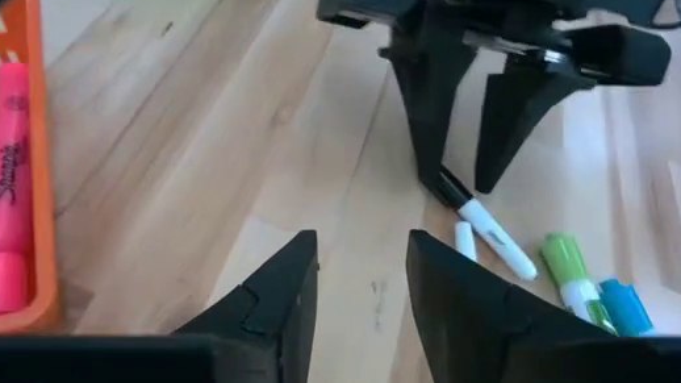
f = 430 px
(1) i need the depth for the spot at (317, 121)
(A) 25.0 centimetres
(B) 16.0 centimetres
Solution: A
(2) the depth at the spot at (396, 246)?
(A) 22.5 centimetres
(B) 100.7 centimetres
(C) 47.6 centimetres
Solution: A
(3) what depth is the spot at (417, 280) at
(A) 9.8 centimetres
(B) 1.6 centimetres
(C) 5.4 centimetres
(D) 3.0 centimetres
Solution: A
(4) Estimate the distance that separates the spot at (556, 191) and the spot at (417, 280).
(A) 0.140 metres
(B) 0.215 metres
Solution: B
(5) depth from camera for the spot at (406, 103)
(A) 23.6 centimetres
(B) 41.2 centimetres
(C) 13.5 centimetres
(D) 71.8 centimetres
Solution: A
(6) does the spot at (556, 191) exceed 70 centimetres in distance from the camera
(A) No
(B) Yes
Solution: A
